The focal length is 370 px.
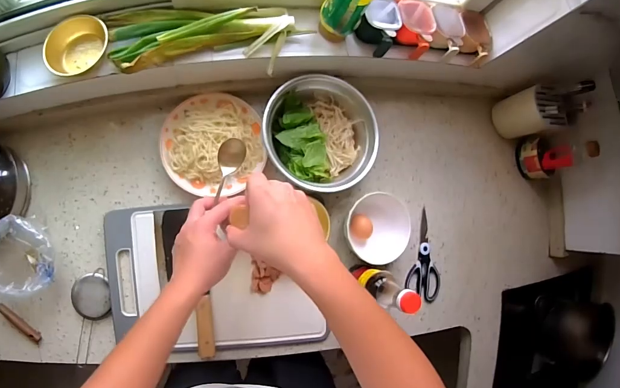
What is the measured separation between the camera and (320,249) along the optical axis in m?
0.393

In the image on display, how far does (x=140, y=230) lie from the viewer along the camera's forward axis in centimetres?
65.9

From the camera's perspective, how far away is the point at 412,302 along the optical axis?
52.3cm

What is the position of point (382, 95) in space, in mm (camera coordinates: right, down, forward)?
(169, -214, 802)

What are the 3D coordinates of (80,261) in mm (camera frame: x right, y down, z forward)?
(-450, 132, 630)

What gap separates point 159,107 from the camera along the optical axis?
69.3 centimetres

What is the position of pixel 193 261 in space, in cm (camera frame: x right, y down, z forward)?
(-14.7, 8.6, 45.1)

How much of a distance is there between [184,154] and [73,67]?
26.3cm

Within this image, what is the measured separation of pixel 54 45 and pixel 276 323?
67.3 centimetres

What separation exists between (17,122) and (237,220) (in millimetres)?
569

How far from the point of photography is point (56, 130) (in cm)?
64.4

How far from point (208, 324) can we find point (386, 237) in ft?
1.257

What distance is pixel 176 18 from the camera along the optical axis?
0.554m

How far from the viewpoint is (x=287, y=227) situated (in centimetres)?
39.2

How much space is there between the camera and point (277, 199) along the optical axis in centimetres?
40.8

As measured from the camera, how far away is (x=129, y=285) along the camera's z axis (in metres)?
0.650
